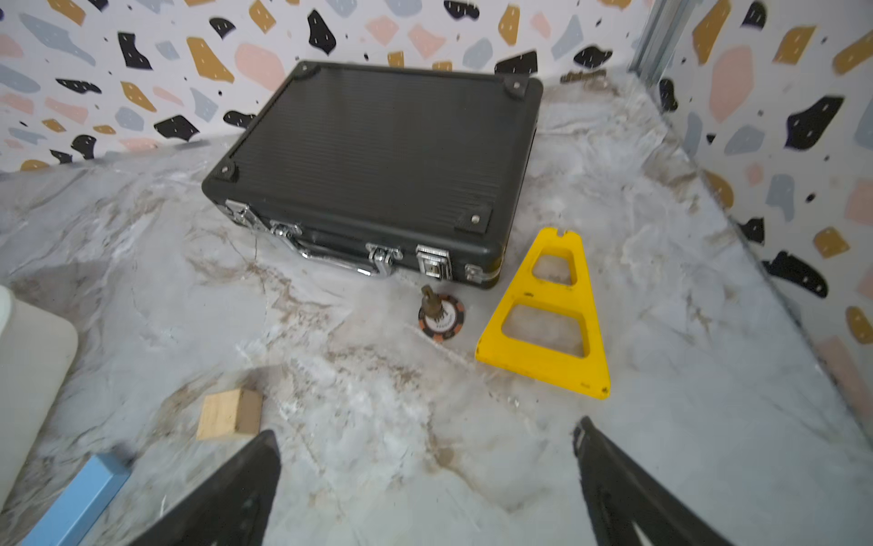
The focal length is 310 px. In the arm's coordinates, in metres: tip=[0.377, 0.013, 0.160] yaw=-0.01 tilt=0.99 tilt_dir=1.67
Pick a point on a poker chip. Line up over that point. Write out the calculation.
Poker chip: at (441, 328)
Where the gripper would land: (462, 453)
Gap right in the picture: about -0.015 m
Gap up in the picture: about 0.086 m
Picture right, in the arm's axes = (cos(yaw), sin(yaw)) = (cos(-0.01), sin(-0.01)) = (1.000, -0.010)
Picture up, in the arm's axes = (-sin(yaw), cos(yaw)) = (0.010, 1.000)
Move = gap right * picture right + gap up * picture up = -0.015 * (1.000, -0.010) + 0.086 * (0.010, 1.000) = (-0.014, 0.086) m
New position = tip + move = (0.377, 0.013) + (-0.014, 0.086) = (0.363, 0.099) m
Length of the move = sqrt((-0.014)^2 + 0.086^2) = 0.087 m
Lined up to begin with (within 0.02 m)? 0.087 >= 0.02, so no
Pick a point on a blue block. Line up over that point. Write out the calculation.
Blue block: at (80, 505)
Where the gripper would land: (462, 453)
Gap right in the picture: about -0.285 m
Gap up in the picture: about -0.035 m
Picture right, in the arm's axes = (cos(yaw), sin(yaw)) = (cos(-0.01), sin(-0.01)) = (1.000, -0.010)
Picture up, in the arm's axes = (-sin(yaw), cos(yaw)) = (0.010, 1.000)
Move = gap right * picture right + gap up * picture up = -0.285 * (1.000, -0.010) + (-0.035) * (0.010, 1.000) = (-0.285, -0.032) m
New position = tip + move = (0.377, 0.013) + (-0.285, -0.032) = (0.092, -0.019) m
Length of the move = sqrt((-0.285)^2 + (-0.032)^2) = 0.287 m
Lined up to begin with (within 0.02 m)? 0.287 >= 0.02, so no
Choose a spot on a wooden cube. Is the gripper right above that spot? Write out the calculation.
Wooden cube: at (232, 410)
Where the gripper would land: (462, 453)
Gap right in the picture: about -0.167 m
Gap up in the picture: about 0.023 m
Picture right, in the arm's axes = (cos(yaw), sin(yaw)) = (cos(-0.01), sin(-0.01)) = (1.000, -0.010)
Picture up, in the arm's axes = (-sin(yaw), cos(yaw)) = (0.010, 1.000)
Move = gap right * picture right + gap up * picture up = -0.167 * (1.000, -0.010) + 0.023 * (0.010, 1.000) = (-0.167, 0.025) m
New position = tip + move = (0.377, 0.013) + (-0.167, 0.025) = (0.210, 0.038) m
Length of the move = sqrt((-0.167)^2 + 0.025^2) = 0.169 m
Lined up (within 0.02 m)? 0.169 >= 0.02, so no
